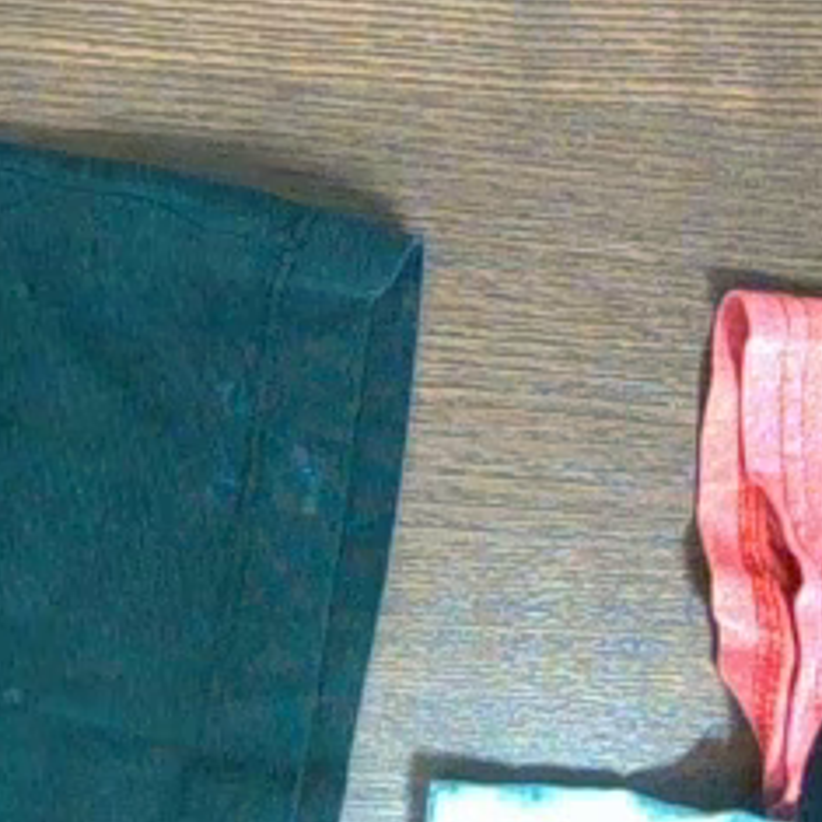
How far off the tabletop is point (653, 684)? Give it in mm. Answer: 0 mm.
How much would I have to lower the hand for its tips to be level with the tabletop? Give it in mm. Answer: 160 mm.
